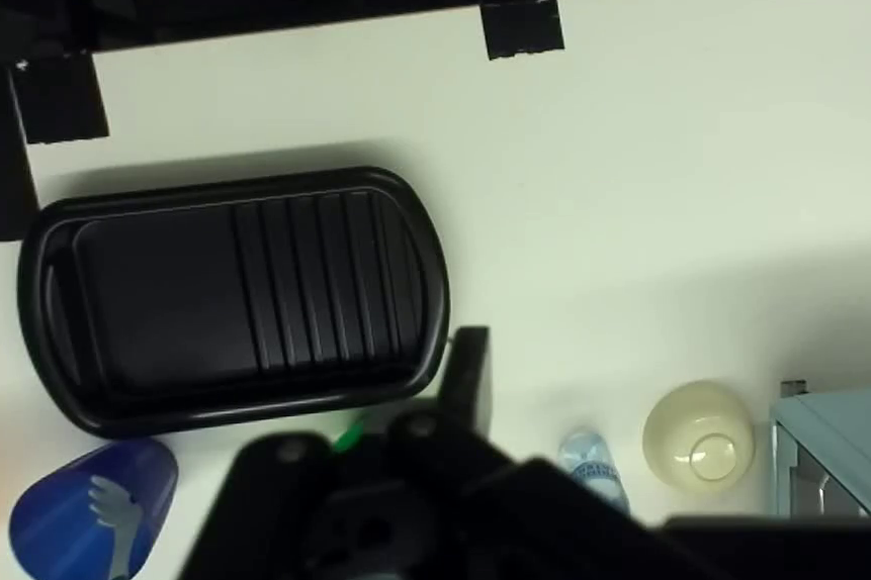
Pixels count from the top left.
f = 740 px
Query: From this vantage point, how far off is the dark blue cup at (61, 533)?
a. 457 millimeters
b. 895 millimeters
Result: a
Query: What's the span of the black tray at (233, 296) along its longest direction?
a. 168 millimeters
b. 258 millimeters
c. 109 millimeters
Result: b
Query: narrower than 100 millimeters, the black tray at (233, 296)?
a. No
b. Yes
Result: a
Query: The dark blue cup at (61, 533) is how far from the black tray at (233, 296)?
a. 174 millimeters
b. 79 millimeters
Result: a
